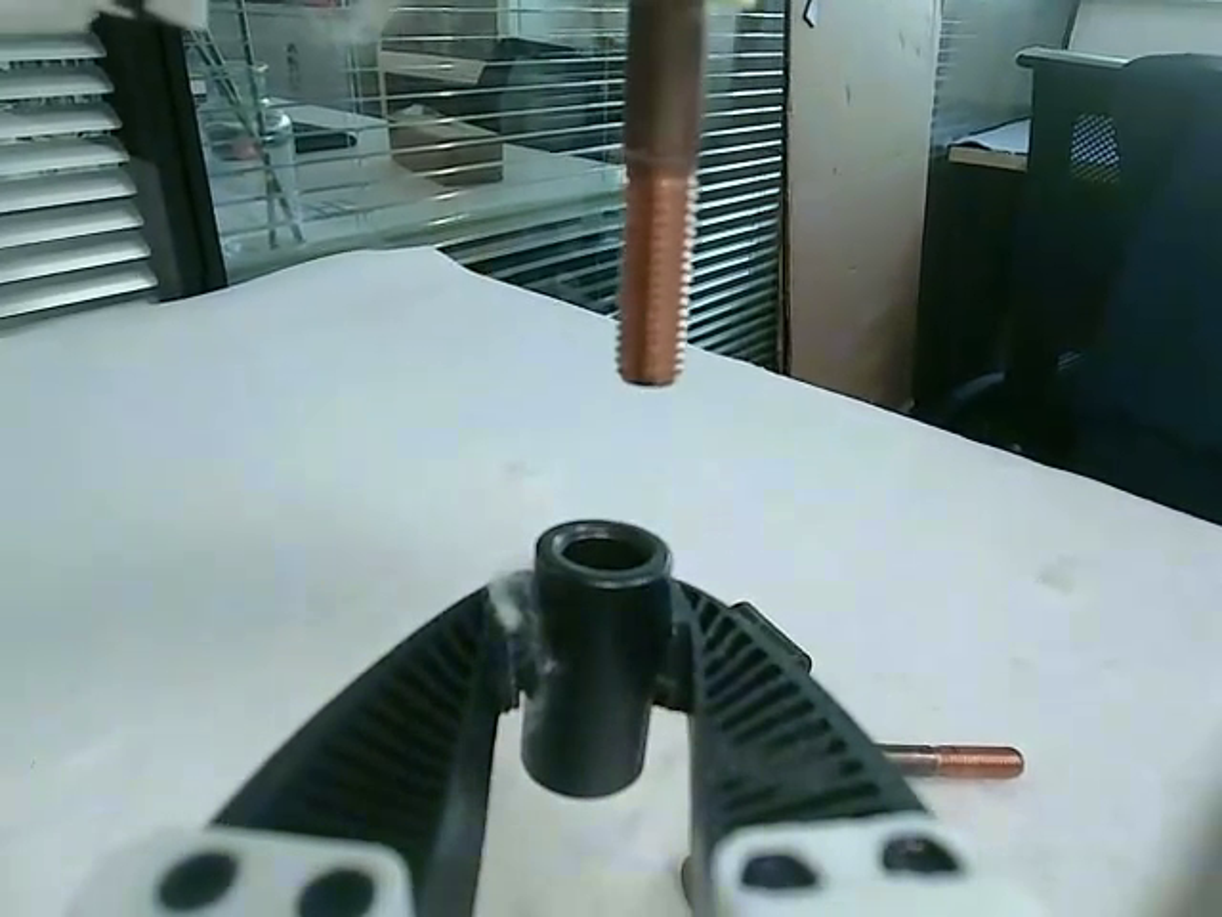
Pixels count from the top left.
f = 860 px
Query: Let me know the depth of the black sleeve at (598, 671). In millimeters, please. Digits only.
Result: 115
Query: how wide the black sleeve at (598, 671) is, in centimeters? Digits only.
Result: 2
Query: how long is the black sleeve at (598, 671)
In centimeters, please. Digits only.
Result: 4
